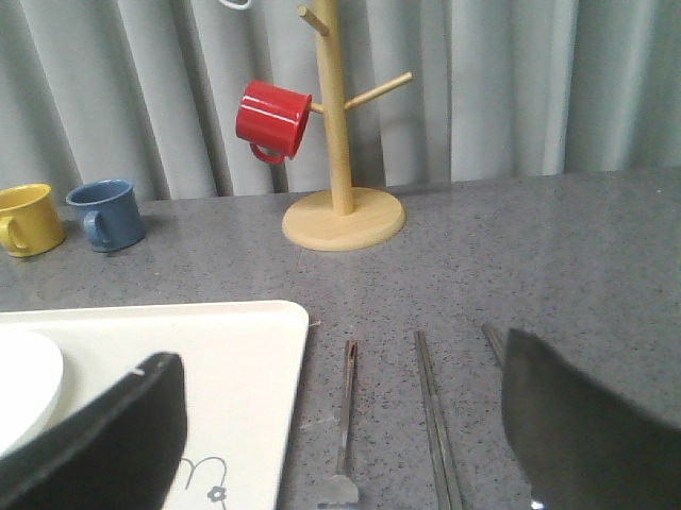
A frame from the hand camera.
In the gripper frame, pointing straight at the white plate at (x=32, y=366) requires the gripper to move down.
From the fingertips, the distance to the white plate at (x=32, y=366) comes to 416 millimeters.
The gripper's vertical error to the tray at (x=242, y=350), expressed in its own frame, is 168 millimeters down.
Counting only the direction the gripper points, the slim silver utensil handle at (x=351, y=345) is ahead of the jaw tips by 276 millimeters.
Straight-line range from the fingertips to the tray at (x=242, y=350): 340 millimeters.
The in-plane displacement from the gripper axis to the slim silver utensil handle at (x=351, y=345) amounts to 7 millimeters to the right and 160 millimeters down.
